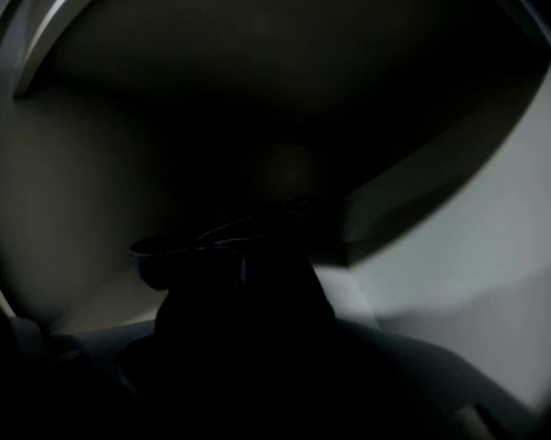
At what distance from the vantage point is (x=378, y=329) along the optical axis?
119 millimetres

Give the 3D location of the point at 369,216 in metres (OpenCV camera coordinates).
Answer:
(0.112, -0.006, 0.181)

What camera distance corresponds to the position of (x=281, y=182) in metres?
0.35

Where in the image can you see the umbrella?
[164,266]

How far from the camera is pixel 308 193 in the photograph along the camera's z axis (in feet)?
1.15

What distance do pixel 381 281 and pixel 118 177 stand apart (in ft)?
0.98

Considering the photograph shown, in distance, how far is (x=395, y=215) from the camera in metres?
0.13

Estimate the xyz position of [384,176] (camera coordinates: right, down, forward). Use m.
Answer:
(0.115, -0.047, 0.154)

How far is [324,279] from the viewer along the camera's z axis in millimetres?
191

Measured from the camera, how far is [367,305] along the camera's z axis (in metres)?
0.15

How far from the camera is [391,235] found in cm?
13.6

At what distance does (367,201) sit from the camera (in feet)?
0.62
